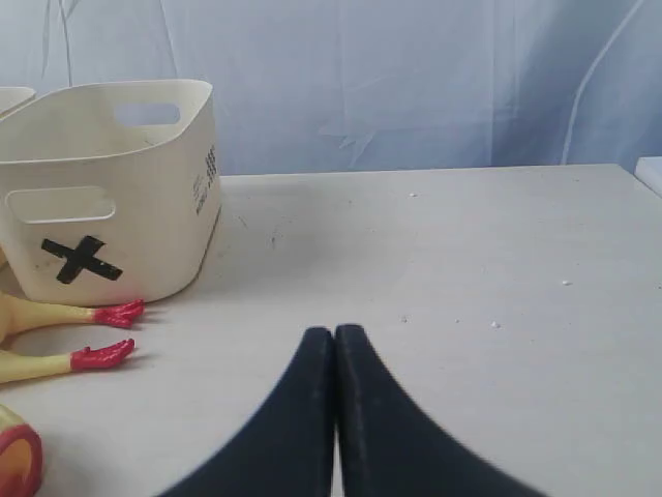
(1) How far back from the lens is the point at (608, 88)?
A: 0.33m B: 1.54m C: 0.71m
Solution: C
(2) Checking: how far is the point at (603, 230) from my camera right now?
A: 3.84m B: 1.98m C: 0.53m D: 1.02m
Solution: C
(3) Which object has the greater depth, the point at (104, 312) or the point at (534, 475)?
A: the point at (104, 312) B: the point at (534, 475)
Solution: A
(4) Need depth of the point at (209, 322) from the camera.
A: 0.22m B: 0.42m
Solution: B
(5) how far away is the point at (266, 247) from the camera in this shot
A: 0.87m B: 0.52m
Solution: B
(6) Please estimate how far the point at (603, 230) lies from the point at (534, 475).
A: 0.19m B: 0.12m C: 0.31m D: 0.51m
Solution: C
(7) How far away does the point at (370, 121) sit from the point where this was shot?
A: 0.44m B: 0.73m
Solution: B
